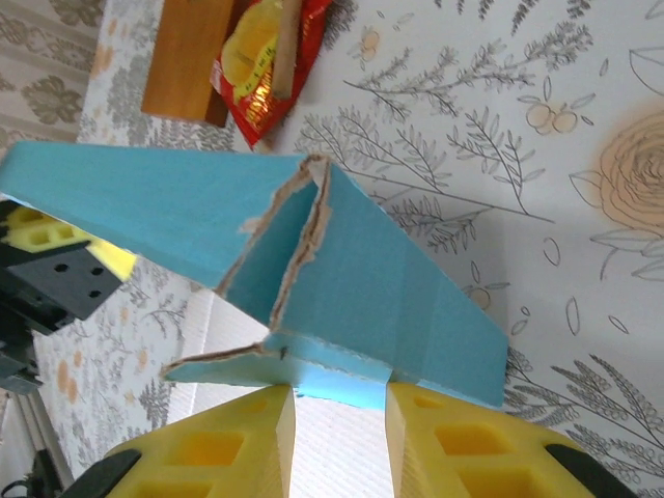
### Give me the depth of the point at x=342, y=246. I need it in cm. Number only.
7.4

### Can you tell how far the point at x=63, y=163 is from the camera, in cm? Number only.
12.2

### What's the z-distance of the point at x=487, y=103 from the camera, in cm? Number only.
17.5

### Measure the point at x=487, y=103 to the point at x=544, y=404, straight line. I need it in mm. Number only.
124

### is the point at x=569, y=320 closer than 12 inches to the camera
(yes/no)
yes

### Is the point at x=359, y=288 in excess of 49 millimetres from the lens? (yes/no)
yes

